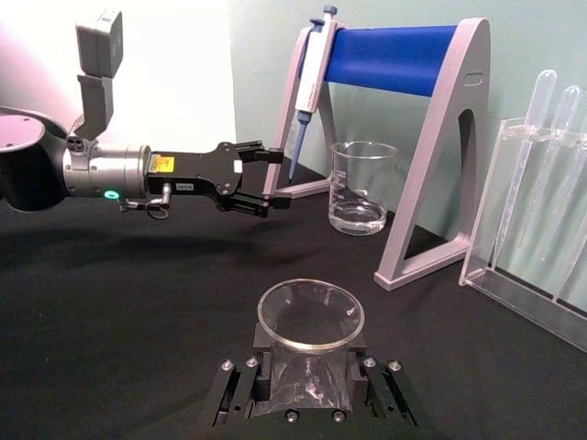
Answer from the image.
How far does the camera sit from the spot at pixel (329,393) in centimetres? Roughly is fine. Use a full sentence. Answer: Relative to the camera, the spot at pixel (329,393) sits at a depth of 14 cm.
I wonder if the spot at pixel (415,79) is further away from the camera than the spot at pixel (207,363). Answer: yes
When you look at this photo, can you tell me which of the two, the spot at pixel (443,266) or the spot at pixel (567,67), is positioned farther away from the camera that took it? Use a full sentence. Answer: Of the pair the spot at pixel (443,266) and the spot at pixel (567,67), the one farther out is the spot at pixel (443,266).
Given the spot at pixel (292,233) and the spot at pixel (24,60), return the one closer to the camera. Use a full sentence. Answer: In the depth comparison of the spot at pixel (292,233) and the spot at pixel (24,60), the closer one is the spot at pixel (292,233).
